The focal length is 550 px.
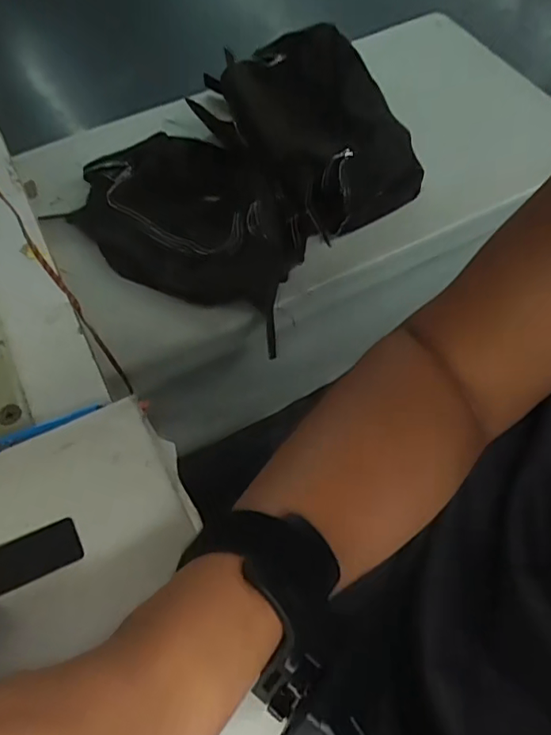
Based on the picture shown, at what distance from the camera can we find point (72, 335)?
0.409 metres

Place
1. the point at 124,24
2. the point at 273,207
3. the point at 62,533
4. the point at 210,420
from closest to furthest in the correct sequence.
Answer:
1. the point at 62,533
2. the point at 273,207
3. the point at 210,420
4. the point at 124,24

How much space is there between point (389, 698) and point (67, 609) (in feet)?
0.795

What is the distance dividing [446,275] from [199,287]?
0.391 meters

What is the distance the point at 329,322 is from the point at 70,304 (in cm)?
42.4

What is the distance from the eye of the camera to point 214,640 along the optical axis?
0.174m

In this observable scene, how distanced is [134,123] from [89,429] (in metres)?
0.635

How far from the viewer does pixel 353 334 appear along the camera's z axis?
0.849 metres

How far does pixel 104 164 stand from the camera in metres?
0.708

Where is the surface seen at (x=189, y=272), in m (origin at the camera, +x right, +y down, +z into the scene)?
(-0.105, -0.116, 0.672)

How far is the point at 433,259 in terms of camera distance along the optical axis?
789 mm

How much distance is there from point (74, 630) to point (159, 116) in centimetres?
73.0

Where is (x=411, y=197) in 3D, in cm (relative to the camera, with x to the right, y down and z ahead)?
(18.2, -22.8, 73.9)

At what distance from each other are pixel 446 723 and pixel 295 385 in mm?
552

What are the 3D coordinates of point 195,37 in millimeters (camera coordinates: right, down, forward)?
(-113, -469, 783)

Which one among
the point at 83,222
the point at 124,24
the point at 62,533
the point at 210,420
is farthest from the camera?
the point at 124,24

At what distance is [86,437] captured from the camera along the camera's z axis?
1.099ft

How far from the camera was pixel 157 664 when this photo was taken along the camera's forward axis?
166 millimetres

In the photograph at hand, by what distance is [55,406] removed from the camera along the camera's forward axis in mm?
383

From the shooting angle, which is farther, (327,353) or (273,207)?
(327,353)

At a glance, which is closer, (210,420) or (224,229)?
(224,229)

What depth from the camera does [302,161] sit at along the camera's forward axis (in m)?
0.691
